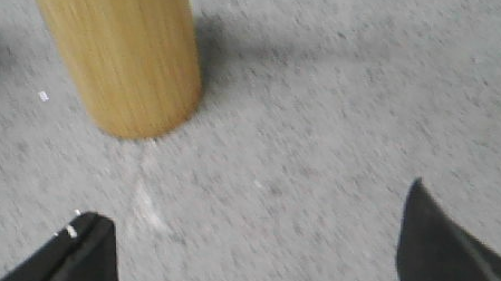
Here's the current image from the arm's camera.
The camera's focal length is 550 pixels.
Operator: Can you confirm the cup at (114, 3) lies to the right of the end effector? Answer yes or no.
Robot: No
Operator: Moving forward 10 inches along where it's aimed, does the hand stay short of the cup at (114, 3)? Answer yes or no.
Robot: No
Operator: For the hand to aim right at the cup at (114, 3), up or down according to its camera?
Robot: up
